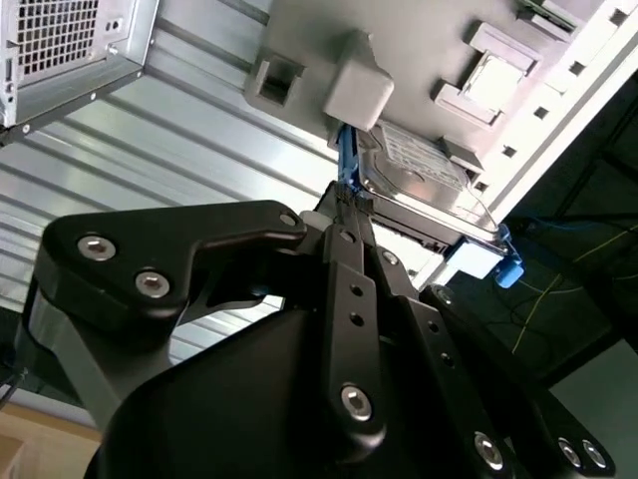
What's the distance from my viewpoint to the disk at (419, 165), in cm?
26.8 cm, roughly.
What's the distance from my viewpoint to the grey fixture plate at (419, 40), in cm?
The grey fixture plate at (419, 40) sits about 30.1 cm away.
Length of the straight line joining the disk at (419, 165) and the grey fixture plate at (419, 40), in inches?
Roughly 4.2 in in a straight line.
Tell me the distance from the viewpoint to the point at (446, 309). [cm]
I'd estimate 11.3 cm.
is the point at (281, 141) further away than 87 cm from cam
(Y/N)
N
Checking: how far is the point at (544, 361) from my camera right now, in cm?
The depth is 160.7 cm.
